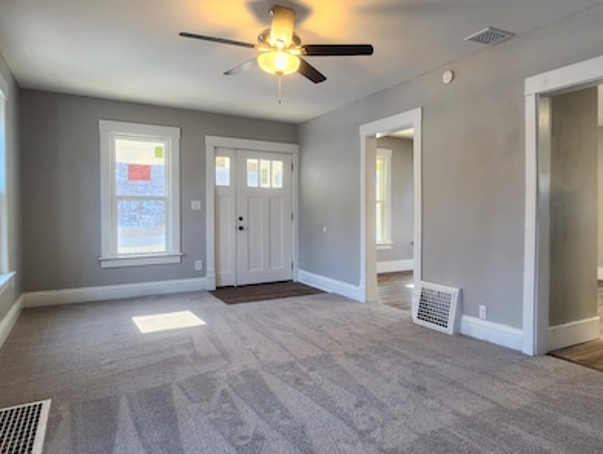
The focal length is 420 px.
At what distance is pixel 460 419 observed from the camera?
228cm

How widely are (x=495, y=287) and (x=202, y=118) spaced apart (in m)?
4.60

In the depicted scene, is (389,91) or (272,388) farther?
(389,91)

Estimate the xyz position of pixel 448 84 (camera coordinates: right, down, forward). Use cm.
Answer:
(144, -139, 397)

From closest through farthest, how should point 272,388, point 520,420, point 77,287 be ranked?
1. point 520,420
2. point 272,388
3. point 77,287

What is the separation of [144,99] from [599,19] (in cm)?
507

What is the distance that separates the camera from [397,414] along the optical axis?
2.36 m

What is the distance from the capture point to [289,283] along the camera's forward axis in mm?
6750

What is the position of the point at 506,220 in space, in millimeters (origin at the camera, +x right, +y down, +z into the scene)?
(1753, -59, 3428)

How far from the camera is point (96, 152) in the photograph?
5.69 meters

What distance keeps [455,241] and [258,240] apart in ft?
11.5

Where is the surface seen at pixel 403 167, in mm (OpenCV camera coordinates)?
(1975, -1133, 7875)

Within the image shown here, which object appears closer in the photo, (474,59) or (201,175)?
(474,59)

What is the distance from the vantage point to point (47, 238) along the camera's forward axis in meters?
5.52

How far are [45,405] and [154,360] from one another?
82 centimetres

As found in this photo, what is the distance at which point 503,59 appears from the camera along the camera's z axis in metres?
3.40

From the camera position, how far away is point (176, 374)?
10.2 feet

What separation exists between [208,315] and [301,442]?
9.30ft

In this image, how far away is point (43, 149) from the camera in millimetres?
5474

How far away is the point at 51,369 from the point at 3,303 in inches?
50.8

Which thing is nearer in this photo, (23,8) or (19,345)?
(23,8)

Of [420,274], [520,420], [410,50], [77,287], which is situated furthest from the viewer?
[77,287]

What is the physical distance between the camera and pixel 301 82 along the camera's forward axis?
4.64 meters
